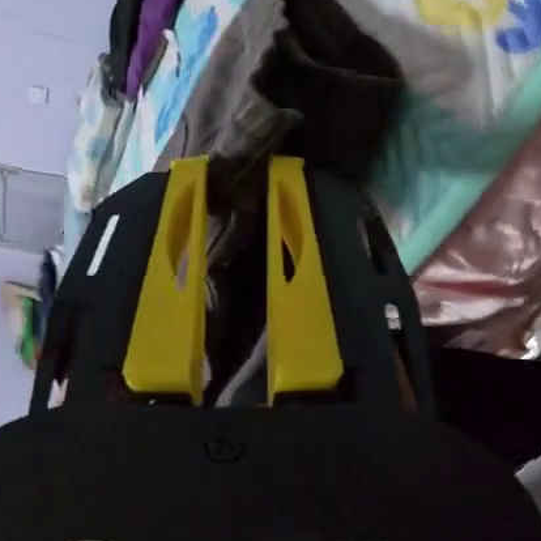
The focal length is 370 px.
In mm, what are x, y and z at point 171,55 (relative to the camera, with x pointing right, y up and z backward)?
(-166, 354, -528)

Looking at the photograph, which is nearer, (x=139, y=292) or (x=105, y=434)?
(x=105, y=434)

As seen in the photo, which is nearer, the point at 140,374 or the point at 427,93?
the point at 140,374

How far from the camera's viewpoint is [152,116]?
0.581m

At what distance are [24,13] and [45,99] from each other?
0.449m

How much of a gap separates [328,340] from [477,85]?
0.142 meters

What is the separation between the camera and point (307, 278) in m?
0.082

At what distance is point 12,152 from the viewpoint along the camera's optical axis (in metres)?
1.592

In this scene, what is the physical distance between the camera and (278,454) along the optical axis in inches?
2.13

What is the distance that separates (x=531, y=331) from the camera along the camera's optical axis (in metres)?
0.502

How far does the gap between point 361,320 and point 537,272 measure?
0.232 meters

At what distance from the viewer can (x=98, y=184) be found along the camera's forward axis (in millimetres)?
821

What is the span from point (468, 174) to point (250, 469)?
16.4 centimetres

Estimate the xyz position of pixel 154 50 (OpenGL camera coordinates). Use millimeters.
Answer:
(-211, 391, -560)

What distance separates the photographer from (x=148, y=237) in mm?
86

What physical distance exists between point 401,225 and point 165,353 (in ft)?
0.526

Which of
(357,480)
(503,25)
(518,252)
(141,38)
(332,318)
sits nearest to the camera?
(357,480)

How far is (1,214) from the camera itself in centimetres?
193.1

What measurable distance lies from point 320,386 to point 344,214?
45mm

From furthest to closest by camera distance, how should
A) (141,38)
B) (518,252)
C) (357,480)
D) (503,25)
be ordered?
1. (141,38)
2. (518,252)
3. (503,25)
4. (357,480)

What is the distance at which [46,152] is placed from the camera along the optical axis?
65.78 inches

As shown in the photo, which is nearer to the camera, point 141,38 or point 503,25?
point 503,25

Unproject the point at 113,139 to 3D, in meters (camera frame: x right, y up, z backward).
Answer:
(-0.355, 0.281, -0.736)
